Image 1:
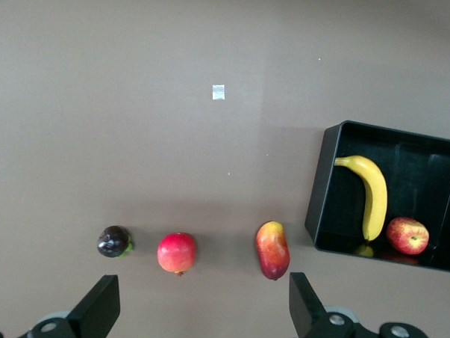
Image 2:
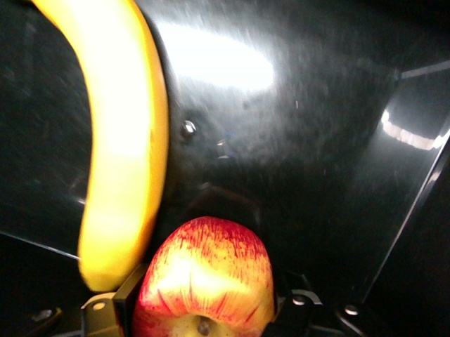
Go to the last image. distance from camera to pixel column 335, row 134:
16cm
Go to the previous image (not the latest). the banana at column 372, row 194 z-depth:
58cm
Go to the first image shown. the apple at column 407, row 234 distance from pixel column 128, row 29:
68cm
